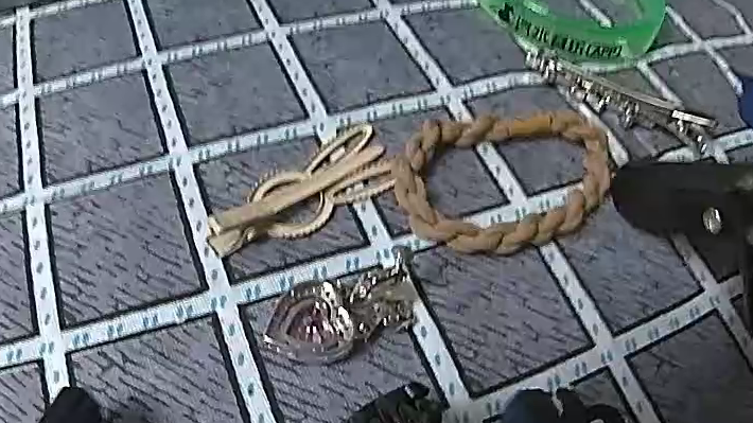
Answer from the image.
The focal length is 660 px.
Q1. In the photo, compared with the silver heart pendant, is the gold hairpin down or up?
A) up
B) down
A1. A) up

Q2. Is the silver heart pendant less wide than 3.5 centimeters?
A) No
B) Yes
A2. B) Yes

